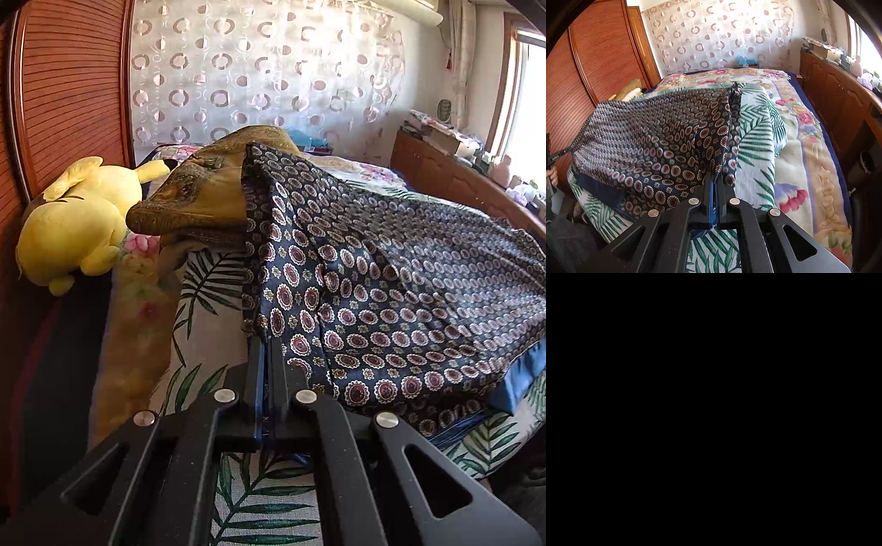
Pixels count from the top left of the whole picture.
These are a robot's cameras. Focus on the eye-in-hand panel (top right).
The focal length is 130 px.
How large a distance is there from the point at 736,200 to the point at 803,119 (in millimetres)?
779

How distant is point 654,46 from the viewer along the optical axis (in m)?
1.654

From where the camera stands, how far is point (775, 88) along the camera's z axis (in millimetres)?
918

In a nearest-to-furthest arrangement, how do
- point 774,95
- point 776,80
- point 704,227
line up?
1. point 704,227
2. point 774,95
3. point 776,80

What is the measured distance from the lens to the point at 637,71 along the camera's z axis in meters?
1.083

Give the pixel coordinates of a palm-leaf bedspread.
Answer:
(758, 130)

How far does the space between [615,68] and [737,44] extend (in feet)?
5.281

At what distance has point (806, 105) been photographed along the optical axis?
29.25 inches

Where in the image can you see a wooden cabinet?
(840, 101)

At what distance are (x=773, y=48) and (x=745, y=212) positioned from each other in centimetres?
208.9

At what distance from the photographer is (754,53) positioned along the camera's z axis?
1532 millimetres

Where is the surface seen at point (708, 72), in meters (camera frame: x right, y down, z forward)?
(-0.054, -0.801, 1.341)

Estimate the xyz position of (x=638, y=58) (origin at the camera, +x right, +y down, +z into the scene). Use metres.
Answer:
(-0.795, -0.909, 1.026)

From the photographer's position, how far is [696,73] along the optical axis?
1.431 meters

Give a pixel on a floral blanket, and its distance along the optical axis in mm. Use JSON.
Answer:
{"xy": [817, 147], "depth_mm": 477}

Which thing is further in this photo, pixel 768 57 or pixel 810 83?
pixel 768 57

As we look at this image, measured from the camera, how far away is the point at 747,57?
1.607m

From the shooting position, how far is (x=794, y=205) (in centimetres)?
31.3

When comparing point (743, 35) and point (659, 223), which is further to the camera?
point (743, 35)

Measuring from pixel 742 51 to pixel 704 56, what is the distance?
0.592 m
